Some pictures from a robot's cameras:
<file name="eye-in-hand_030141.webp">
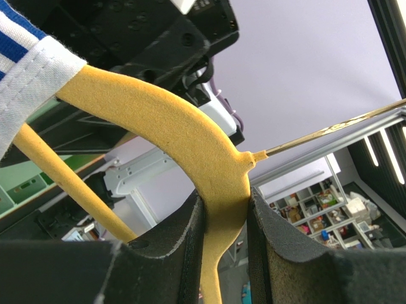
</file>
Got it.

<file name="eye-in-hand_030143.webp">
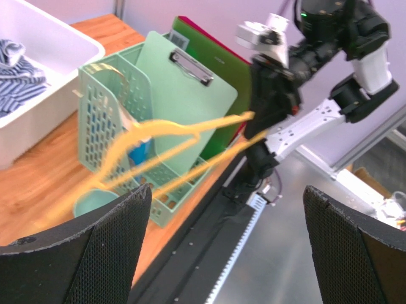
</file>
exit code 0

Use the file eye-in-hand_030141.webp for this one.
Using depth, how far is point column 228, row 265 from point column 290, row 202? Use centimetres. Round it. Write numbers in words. two hundred eighty-three centimetres
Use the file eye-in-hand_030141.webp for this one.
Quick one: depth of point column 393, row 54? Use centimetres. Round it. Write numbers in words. two hundred seventy-one centimetres
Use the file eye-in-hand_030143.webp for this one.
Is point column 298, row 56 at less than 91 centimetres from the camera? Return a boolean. true
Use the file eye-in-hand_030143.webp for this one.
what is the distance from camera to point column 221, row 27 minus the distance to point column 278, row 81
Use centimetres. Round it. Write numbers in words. fifty-three centimetres
